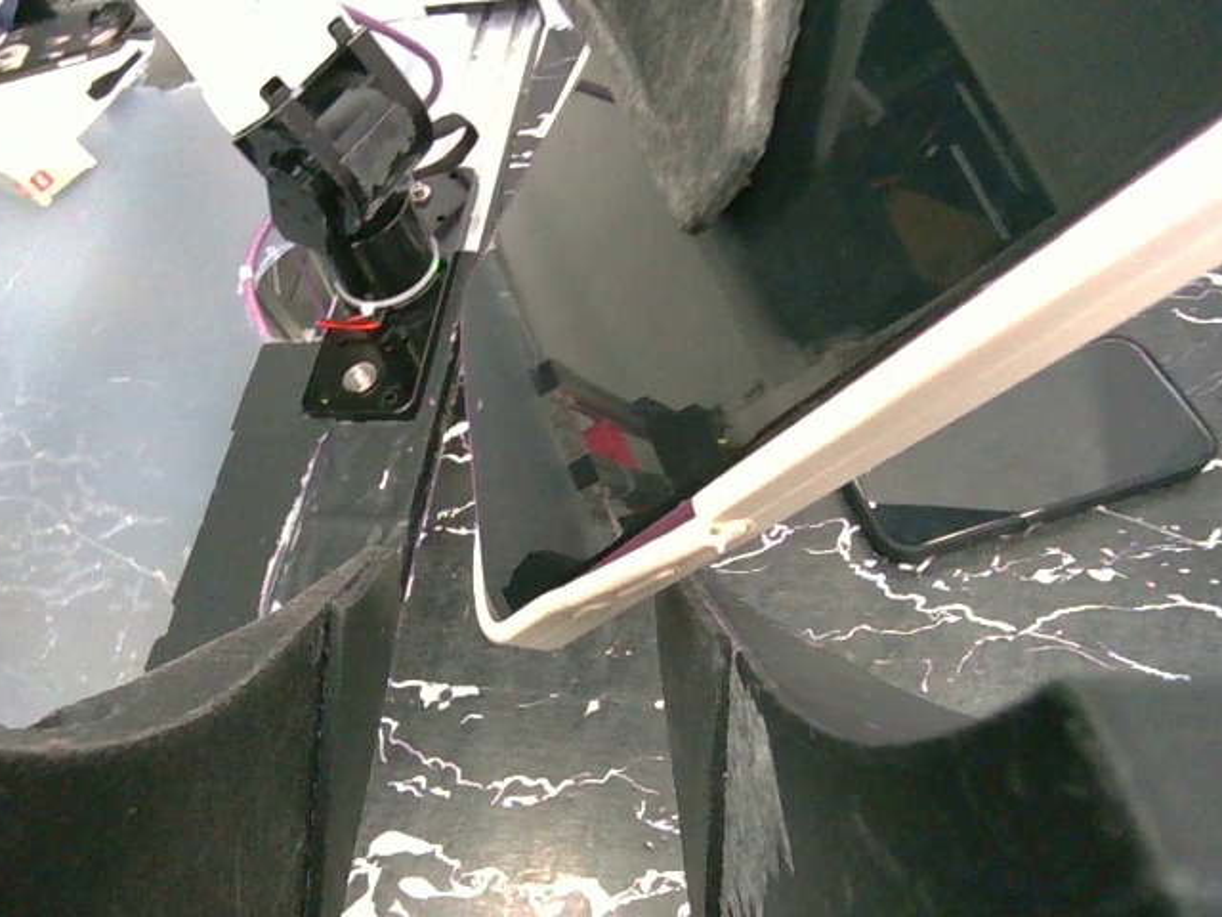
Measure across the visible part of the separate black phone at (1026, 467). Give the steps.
Real size ≈ 15.3 cm
Endpoints: (874, 544), (1179, 391)
Size in pixels = √((1179 − 874)² + (544 − 391)²) = 341 px
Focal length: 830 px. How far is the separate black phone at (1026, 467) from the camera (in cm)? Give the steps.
Depth = focal length × real size / size in pixels = 830 × 15.3 / 341 = 37.2 cm
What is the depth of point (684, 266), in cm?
8.6
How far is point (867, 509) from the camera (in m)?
0.364
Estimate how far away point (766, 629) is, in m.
0.102
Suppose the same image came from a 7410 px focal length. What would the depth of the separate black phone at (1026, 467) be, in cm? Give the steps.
Depth = focal length × real size / size in pixels = 7410 × 15.3 / 341 = 332.5 cm
